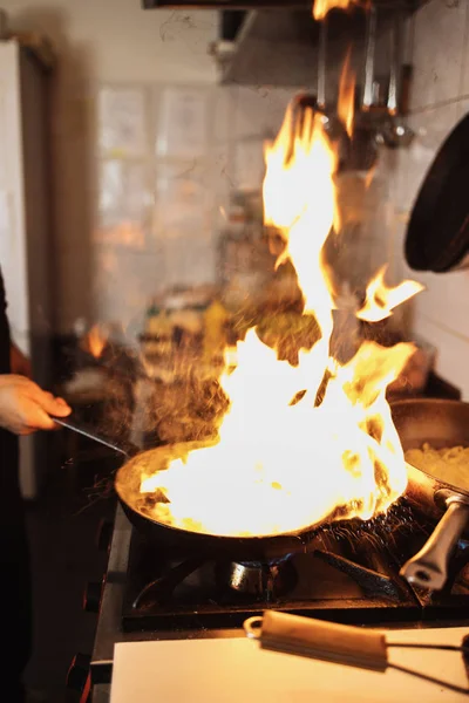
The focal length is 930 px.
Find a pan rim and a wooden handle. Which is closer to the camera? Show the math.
Pan rim: at (212, 536), depth ≈ 94.1 cm
Wooden handle: at (321, 640), depth ≈ 80.8 cm
Comparison: 80.8 < 94.1
Closer: wooden handle
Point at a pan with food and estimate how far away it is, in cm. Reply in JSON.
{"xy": [188, 532], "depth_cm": 94.4}
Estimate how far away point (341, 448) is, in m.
1.144
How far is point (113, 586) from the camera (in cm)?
101.0
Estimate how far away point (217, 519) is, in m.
1.033
